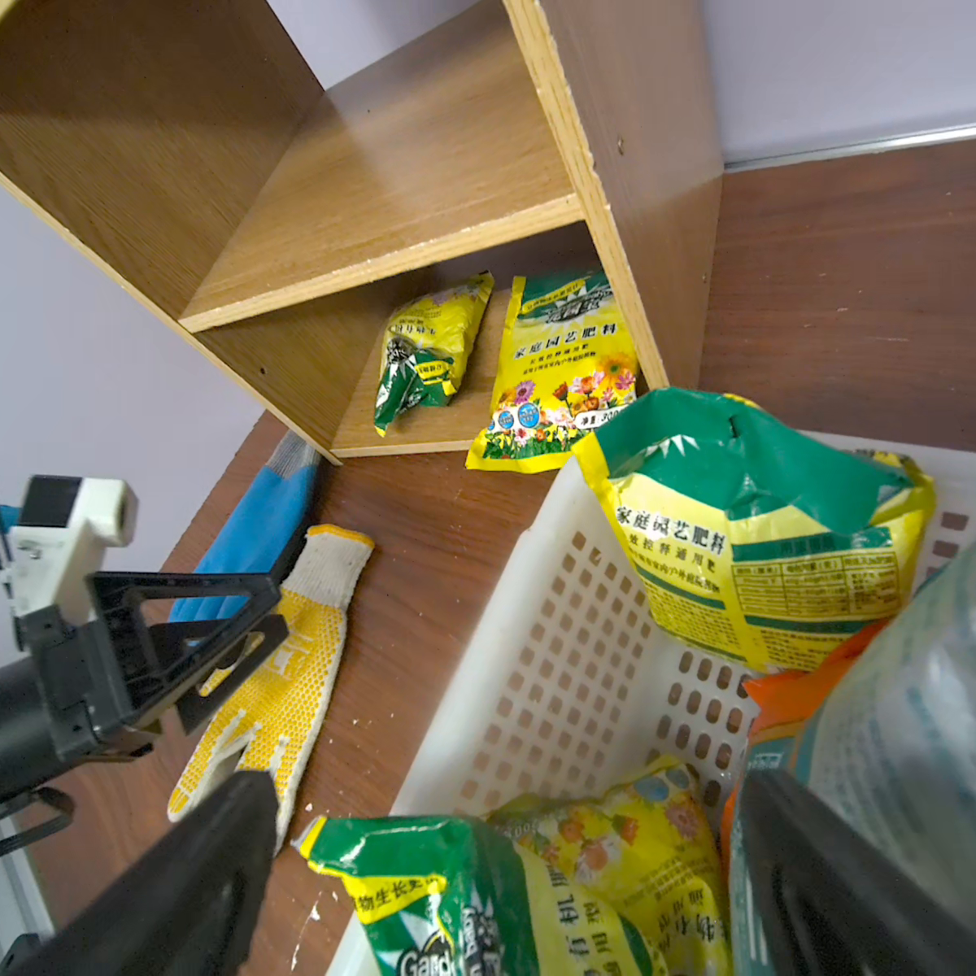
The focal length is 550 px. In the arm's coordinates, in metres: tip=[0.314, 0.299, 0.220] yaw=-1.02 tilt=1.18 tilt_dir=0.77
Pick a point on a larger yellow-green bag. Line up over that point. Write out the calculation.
Larger yellow-green bag: at (771, 530)
Going straight down, the gripper lands at: (654, 877)
Error right in the image ≈ 0.066 m
Error up in the image ≈ 0.083 m
Image right, in the arm's axes = (cos(yaw), sin(yaw)) = (cos(-1.02), sin(-1.02)) = (0.523, -0.852)
Image up, in the arm's axes = (-sin(yaw), cos(yaw)) = (0.852, 0.523)
Move = error right × image right + error up × image up = 0.066 × (0.523, -0.852) + 0.083 × (0.852, 0.523) = (0.105, -0.013) m
Target = tip + move = (0.314, 0.299) + (0.105, -0.013) = (0.419, 0.286) m
Distance to move = √(0.105² + (-0.013)²) = 0.106 m
Lined up before the move (within 0.02 m)? 0.106 ≥ 0.02, so no
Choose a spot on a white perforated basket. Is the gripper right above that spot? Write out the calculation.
White perforated basket: at (576, 693)
Going straight down, the gripper lands at: (654, 877)
Error right in the image ≈ -0.025 m
Error up in the image ≈ 0.067 m
Image right, in the arm's axes = (cos(yaw), sin(yaw)) = (cos(-1.02), sin(-1.02)) = (0.523, -0.852)
Image up, in the arm's axes = (-sin(yaw), cos(yaw)) = (0.852, 0.523)
Move = error right × image right + error up × image up = -0.025 × (0.523, -0.852) + 0.067 × (0.852, 0.523) = (0.044, 0.056) m
Target = tip + move = (0.314, 0.299) + (0.044, 0.056) = (0.358, 0.355) m
Distance to move = √(0.044² + 0.056²) = 0.071 m
Lined up (within 0.02 m)? 0.071 ≥ 0.02, so no
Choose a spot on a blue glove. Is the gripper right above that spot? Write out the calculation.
Blue glove: at (261, 526)
Going straight down, the gripper lands at: (654, 877)
Error right in the image ≈ -0.307 m
Error up in the image ≈ 0.254 m
Image right, in the arm's axes = (cos(yaw), sin(yaw)) = (cos(-1.02), sin(-1.02)) = (0.523, -0.852)
Image up, in the arm's axes = (-sin(yaw), cos(yaw)) = (0.852, 0.523)
Move = error right × image right + error up × image up = -0.307 × (0.523, -0.852) + 0.254 × (0.852, 0.523) = (0.056, 0.394) m
Target = tip + move = (0.314, 0.299) + (0.056, 0.394) = (0.370, 0.693) m
Distance to move = √(0.056² + 0.394²) = 0.398 m
Lined up (within 0.02 m)? 0.398 ≥ 0.02, so no
